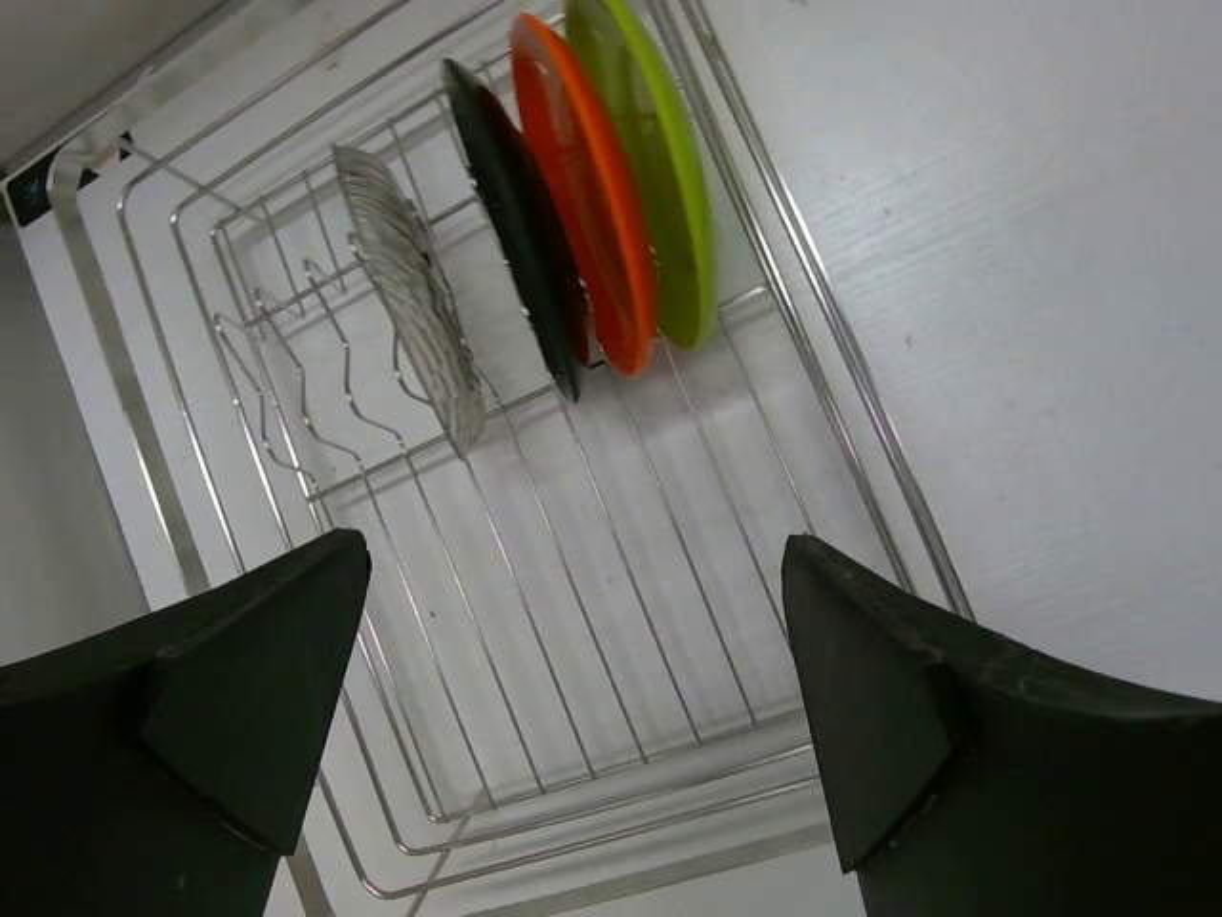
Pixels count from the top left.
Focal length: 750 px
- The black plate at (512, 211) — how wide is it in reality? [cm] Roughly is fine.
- Best guess: 2 centimetres.
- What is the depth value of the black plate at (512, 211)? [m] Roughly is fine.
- The camera is 0.26 metres from the black plate at (512, 211).
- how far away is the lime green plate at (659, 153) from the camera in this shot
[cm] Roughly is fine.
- Somewhere near 25 centimetres.
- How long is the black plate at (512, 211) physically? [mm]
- Probably 119 millimetres.
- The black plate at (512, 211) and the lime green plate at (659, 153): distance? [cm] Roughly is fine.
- About 5 centimetres, straight-line.
